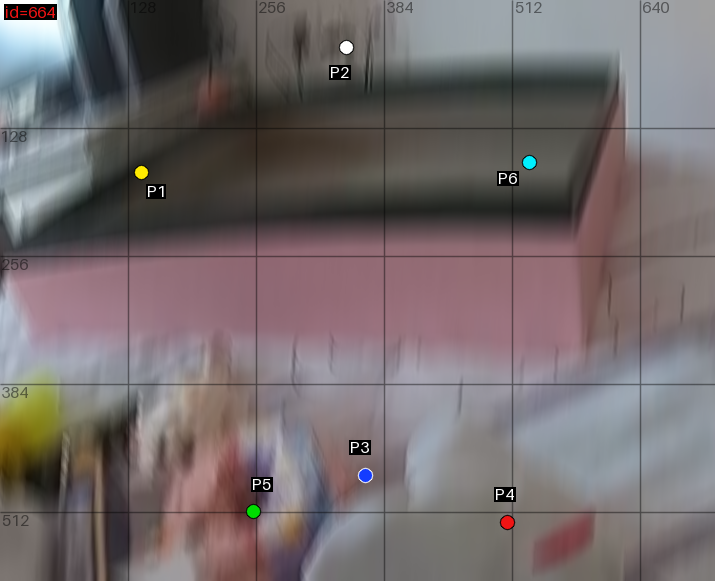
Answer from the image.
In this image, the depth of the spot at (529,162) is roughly 375 millimeters.
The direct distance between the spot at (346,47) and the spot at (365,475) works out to 1311 millimeters.
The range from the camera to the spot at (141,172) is 390 millimeters.
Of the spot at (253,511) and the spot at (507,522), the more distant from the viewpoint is the spot at (253,511).
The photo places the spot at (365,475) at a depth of 173 millimeters.
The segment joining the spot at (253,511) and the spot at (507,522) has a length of 77 millimeters.
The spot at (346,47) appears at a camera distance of 1347 millimeters.
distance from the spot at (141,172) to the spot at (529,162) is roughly 237 millimeters
